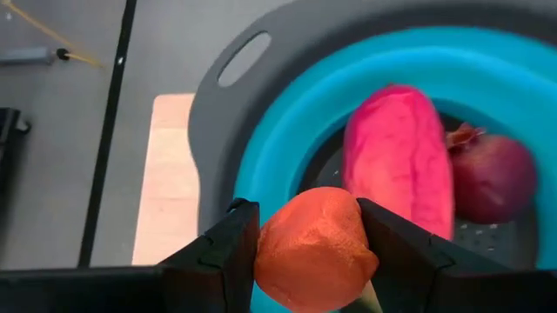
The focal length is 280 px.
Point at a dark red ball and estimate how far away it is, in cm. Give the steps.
Location: (492, 177)
Opposite edges: (488, 134), (499, 222)
Size in pixels = √((499 − 488)² + (222 − 134)²) = 89 px
Real size ≈ 4.6 cm
Distance from the camera = focal length × real size / size in pixels = 280 × 4.6 / 89 = 14.5 cm
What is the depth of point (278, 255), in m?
0.082
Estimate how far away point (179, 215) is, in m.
0.349
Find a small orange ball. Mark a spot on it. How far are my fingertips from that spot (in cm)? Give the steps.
Where the fingertips would meet: at (306, 208), depth ≈ 11.0 cm
Small orange ball: at (313, 253), depth ≈ 8.1 cm
Ahead = object depth − fingertip depth = 8.1 − 11.0 = -2.9 cm
Right of the fingertips ≈ -0.1 cm
Down from the fingertips ≈ 0.8 cm
Distance = √(ahead² + right² + down²) = √((-2.9)² + (-0.1)² + 0.8²) = 3.0 cm
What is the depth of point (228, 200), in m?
0.127
